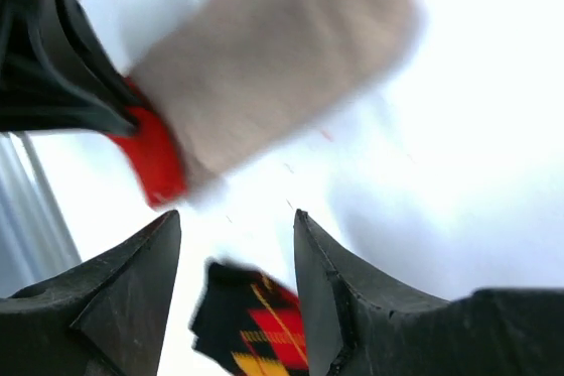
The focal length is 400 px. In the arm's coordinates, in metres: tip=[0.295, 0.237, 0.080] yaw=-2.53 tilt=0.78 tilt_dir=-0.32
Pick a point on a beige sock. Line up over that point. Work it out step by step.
Beige sock: at (312, 18)
Where the gripper would land: (306, 177)
Gap right in the picture ≈ 0.001 m
Gap up in the picture ≈ 0.076 m
Picture right, in the arm's axes = (cos(yaw), sin(yaw)) = (cos(-2.53), sin(-2.53)) = (-0.819, -0.574)
Picture up, in the arm's axes = (-sin(yaw), cos(yaw)) = (0.574, -0.819)
Move = gap right × picture right + gap up × picture up = 0.001 × (-0.819, -0.574) + 0.076 × (0.574, -0.819) = (0.043, -0.063) m
Goal = tip + move = (0.295, 0.237) + (0.043, -0.063) = (0.338, 0.174) m
Distance to move = √(0.043² + (-0.063)²) = 0.076 m
Lined up before the move (within 0.02 m)? 0.076 ≥ 0.02, so no
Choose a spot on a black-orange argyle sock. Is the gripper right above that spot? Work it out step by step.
Black-orange argyle sock: at (247, 328)
Where the gripper would land: (306, 177)
Gap right in the picture ≈ -0.031 m
Gap up in the picture ≈ -0.098 m
Picture right, in the arm's axes = (cos(yaw), sin(yaw)) = (cos(-2.53), sin(-2.53)) = (-0.819, -0.574)
Picture up, in the arm's axes = (-sin(yaw), cos(yaw)) = (0.574, -0.819)
Move = gap right × picture right + gap up × picture up = -0.031 × (-0.819, -0.574) + (-0.098) × (0.574, -0.819) = (-0.031, 0.098) m
Goal = tip + move = (0.295, 0.237) + (-0.031, 0.098) = (0.264, 0.335) m
Distance to move = √((-0.031)² + 0.098²) = 0.103 m
Lined up (within 0.02 m)? 0.103 ≥ 0.02, so no
